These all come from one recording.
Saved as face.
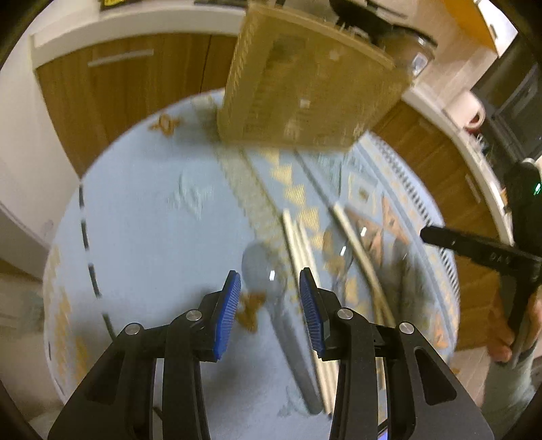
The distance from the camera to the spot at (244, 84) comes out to 144 millimeters.
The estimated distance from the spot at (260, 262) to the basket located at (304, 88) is 158 millimeters.
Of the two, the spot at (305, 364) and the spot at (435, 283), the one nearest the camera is the spot at (305, 364).
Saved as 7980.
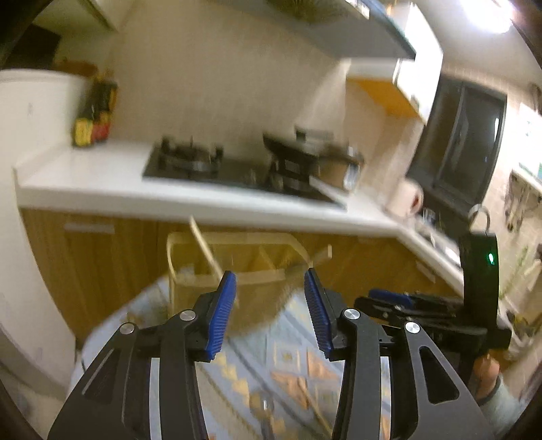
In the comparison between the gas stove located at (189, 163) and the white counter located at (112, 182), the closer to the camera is the white counter.
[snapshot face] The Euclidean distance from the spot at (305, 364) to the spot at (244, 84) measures 242 millimeters.
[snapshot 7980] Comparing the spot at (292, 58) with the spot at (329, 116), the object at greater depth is the spot at (329, 116).
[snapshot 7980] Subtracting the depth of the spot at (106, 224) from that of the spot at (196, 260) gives -89 millimeters.
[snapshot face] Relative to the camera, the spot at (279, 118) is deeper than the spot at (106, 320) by 78 millimeters.
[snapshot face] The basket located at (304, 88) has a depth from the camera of 155 millimeters.
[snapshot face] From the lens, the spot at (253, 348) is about 141 millimeters away.
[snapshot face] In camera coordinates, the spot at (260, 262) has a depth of 172 millimeters.
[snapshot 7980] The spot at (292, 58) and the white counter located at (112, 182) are 1016 millimeters apart.
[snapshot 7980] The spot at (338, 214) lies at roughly 705 millimeters from the camera.
